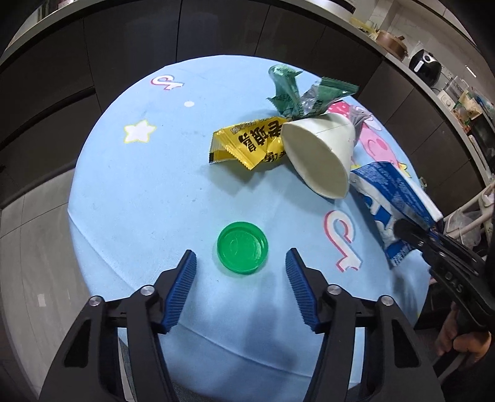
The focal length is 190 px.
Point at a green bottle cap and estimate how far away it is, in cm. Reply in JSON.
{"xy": [242, 252], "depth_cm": 13.3}
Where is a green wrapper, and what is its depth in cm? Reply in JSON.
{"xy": [294, 93], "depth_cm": 14.8}
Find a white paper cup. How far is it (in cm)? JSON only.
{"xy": [319, 155], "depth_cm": 15.0}
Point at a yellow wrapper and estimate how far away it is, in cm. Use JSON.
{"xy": [247, 142], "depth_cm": 15.4}
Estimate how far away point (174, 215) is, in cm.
14.1
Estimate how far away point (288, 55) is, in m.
0.682
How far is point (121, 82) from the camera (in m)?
0.497
